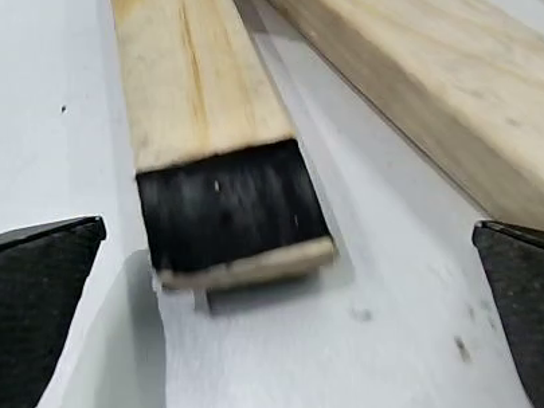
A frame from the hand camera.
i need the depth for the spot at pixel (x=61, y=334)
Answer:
8.1 centimeters
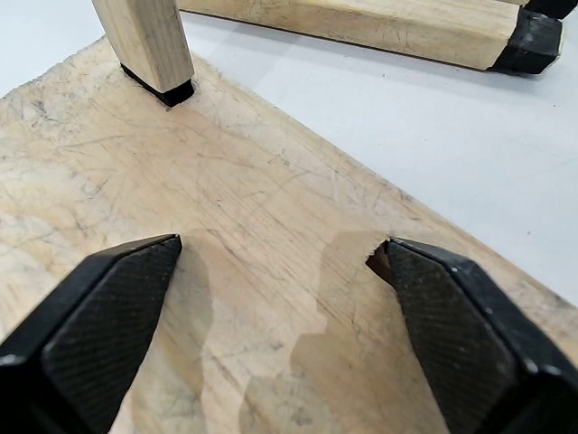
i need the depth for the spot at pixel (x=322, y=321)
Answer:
9.0 centimeters
